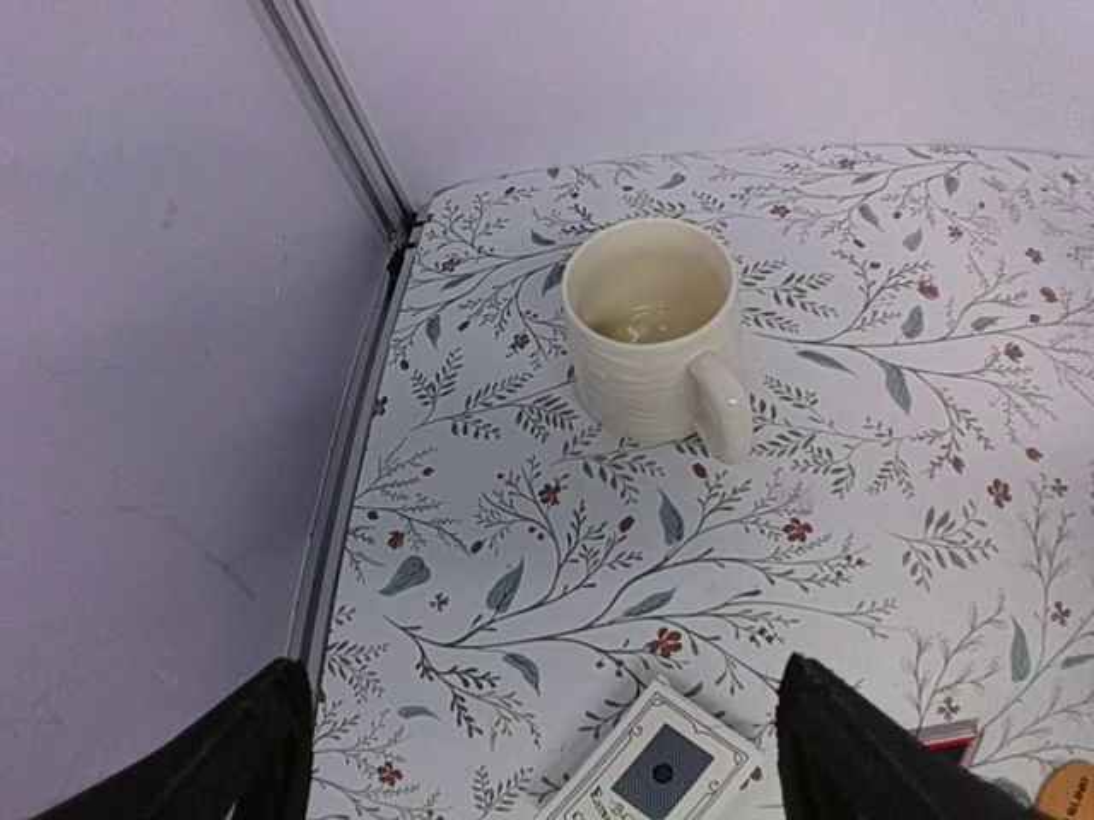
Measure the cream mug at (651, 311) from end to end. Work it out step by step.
Real span ≈ 12.2 cm
Opposite edges: (641, 219), (666, 439)
Span in the image = √((666 − 641)² + (439 − 219)²) = 221 px
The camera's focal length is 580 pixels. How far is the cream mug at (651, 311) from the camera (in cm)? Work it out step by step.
Depth = focal length × real span / span in the image = 580 × 12.2 / 221 = 32.0 cm
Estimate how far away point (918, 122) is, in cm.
39.1
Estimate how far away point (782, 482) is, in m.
0.297
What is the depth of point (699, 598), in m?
0.277
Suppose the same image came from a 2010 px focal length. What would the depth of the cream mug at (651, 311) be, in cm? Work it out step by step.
Depth = focal length × real span / span in the image = 2010 × 12.2 / 221 = 111.0 cm
